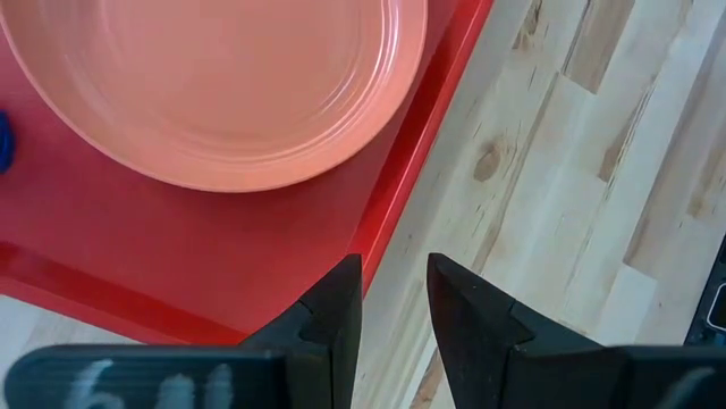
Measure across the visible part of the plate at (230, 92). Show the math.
Physical size: about 20.9 cm
Edges: (42, 96), (404, 96)
Apparent size = 404 - 42 = 362 px
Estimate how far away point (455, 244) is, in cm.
29.4
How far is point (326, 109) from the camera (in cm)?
26.2
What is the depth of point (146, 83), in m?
0.245
